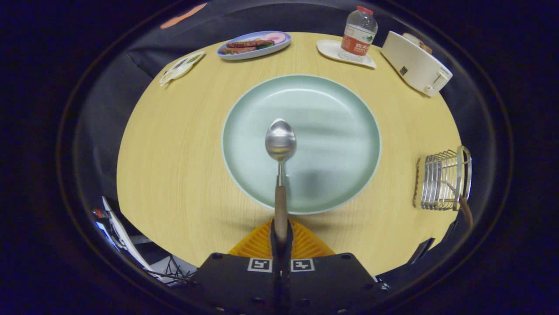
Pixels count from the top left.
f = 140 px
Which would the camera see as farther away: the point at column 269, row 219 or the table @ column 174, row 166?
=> Between the point at column 269, row 219 and the table @ column 174, row 166, the more distant from the lens is the table @ column 174, row 166.
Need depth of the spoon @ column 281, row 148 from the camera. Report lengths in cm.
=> From the viewpoint of this photo, the spoon @ column 281, row 148 is 17.2 cm away.
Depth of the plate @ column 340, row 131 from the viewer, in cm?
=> The range from the camera to the plate @ column 340, row 131 is 17.8 cm.
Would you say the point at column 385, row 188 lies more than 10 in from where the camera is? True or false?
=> False
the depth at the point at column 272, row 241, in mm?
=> In camera coordinates, the point at column 272, row 241 has a depth of 94 mm.
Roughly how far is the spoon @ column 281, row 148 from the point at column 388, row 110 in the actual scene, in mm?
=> In the real scene, the spoon @ column 281, row 148 and the point at column 388, row 110 are separated by 213 mm, point to point.
